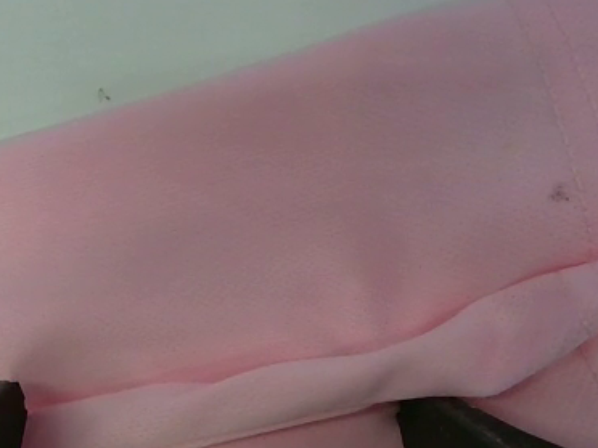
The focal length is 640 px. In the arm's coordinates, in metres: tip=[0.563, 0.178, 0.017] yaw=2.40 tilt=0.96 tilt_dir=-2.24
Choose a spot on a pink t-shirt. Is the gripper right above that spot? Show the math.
Pink t-shirt: pixel (230, 248)
Where the gripper would land: (209, 397)
Gap right in the image ~ 0.004 m
Gap up in the image ~ 0.037 m
Image right, in the arm's axes = (cos(yaw), sin(yaw)) = (cos(2.40), sin(2.40)) = (-0.737, 0.675)
Image up, in the arm's axes = (-sin(yaw), cos(yaw)) = (-0.675, -0.737)
Move = gap right * image right + gap up * image up = 0.004 * (-0.737, 0.675) + 0.037 * (-0.675, -0.737) = (-0.028, -0.025) m
New position = tip + move = (0.563, 0.178) + (-0.028, -0.025) = (0.535, 0.153) m
Distance to move = sqrt((-0.028)**2 + (-0.025)**2) = 0.038 m
Lined up (within 0.02 m)? 0.038 >= 0.02, so no
